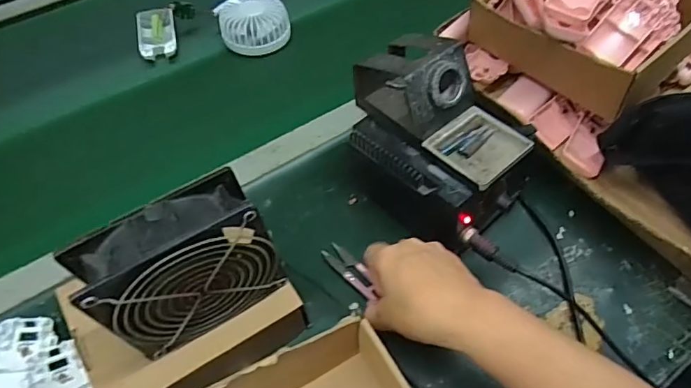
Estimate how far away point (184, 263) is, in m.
0.340
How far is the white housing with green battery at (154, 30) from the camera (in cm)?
67.8
